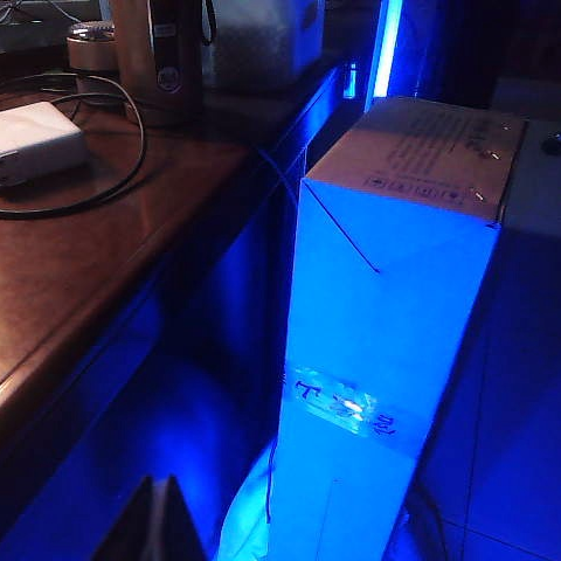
Right now, the cardboard box @ 389,329 is 290 millimeters from the gripper tips.
